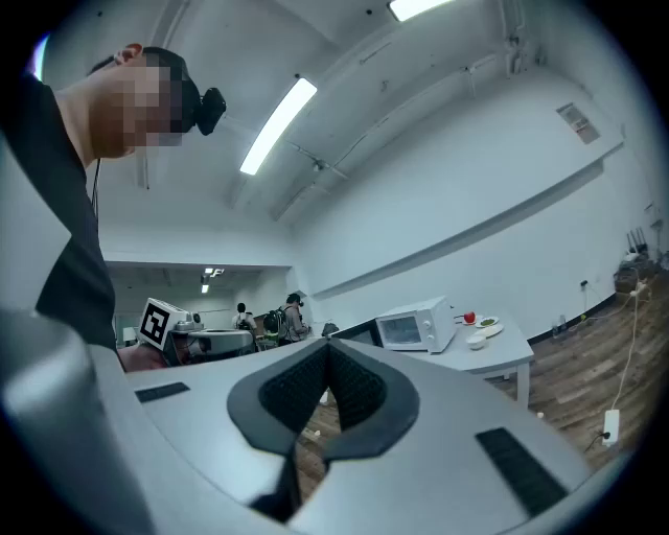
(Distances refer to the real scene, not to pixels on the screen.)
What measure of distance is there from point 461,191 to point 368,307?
6.522ft

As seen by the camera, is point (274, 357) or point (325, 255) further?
point (325, 255)

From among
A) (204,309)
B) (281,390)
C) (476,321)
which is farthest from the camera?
(204,309)

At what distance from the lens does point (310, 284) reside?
3070 mm

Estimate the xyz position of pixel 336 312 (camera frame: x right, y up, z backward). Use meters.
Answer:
(0.060, -0.894, -2.807)

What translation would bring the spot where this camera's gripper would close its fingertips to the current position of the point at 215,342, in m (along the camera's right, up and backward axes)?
(-0.163, -0.061, -0.078)

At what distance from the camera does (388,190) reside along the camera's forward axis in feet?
6.572

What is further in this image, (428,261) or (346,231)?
(346,231)

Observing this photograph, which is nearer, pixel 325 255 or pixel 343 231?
pixel 343 231

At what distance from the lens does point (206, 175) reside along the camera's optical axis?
1934mm

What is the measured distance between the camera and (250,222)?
9.076ft

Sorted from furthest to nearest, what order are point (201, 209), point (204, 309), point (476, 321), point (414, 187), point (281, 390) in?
point (204, 309) > point (201, 209) > point (414, 187) > point (476, 321) > point (281, 390)

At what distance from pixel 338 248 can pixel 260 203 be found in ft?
5.846

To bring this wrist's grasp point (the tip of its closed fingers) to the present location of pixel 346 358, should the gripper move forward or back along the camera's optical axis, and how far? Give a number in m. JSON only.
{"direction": "back", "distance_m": 0.019}

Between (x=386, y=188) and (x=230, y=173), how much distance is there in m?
2.449

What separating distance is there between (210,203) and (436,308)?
337.0cm

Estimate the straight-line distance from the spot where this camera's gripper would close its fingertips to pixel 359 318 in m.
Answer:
2.537

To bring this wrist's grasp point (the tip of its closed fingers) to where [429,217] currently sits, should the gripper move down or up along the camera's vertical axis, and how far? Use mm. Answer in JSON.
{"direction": "up", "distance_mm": 600}

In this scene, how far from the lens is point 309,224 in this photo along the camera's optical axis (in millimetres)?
3094

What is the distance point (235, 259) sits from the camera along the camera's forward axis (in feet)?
7.822

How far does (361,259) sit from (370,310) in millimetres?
801

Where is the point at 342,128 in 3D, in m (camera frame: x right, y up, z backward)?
(0.134, 1.909, -1.806)

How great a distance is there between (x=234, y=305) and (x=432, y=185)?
6.719 meters

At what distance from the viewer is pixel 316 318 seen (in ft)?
9.705

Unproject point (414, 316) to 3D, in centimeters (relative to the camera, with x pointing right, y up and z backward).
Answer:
(46.6, -29.7, -81.8)

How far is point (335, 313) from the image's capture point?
2.818 metres

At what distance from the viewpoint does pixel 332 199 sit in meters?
2.695
